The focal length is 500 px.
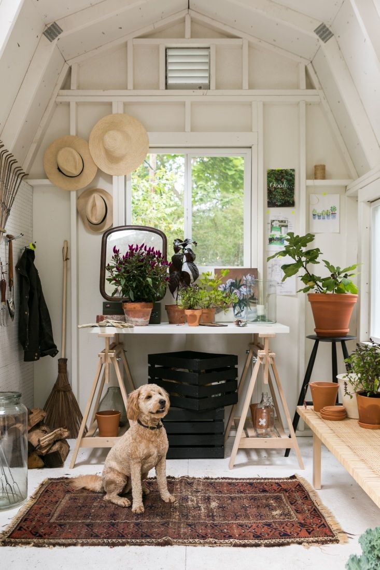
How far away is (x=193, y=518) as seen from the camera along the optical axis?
2.47m

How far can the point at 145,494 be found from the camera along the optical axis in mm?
2752

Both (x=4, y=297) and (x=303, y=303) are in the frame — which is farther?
(x=303, y=303)

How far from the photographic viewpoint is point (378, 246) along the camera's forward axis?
3.53 metres

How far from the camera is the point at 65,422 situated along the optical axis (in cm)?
376

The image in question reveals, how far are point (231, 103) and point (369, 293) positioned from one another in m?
1.78

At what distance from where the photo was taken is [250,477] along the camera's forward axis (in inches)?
118

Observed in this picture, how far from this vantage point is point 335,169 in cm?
393

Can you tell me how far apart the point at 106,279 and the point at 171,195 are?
868 mm

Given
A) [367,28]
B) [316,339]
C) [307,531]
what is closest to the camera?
[307,531]

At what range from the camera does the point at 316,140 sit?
12.9ft

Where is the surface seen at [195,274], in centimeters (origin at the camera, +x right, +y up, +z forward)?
(4, 8, 363)

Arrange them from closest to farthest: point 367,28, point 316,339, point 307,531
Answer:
point 307,531
point 367,28
point 316,339

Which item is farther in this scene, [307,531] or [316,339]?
[316,339]

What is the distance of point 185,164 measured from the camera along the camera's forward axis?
155 inches

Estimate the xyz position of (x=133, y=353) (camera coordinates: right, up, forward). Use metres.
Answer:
(-0.44, -0.54, 3.92)

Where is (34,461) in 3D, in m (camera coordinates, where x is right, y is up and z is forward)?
(-0.99, -1.13, 3.19)

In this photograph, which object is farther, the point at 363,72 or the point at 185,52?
the point at 185,52

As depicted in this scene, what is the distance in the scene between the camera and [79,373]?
3904 mm

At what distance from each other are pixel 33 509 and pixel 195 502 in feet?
2.74

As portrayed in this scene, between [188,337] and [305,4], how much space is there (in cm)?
243

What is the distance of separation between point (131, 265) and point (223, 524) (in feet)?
5.43

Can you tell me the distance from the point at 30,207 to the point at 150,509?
2.41 m
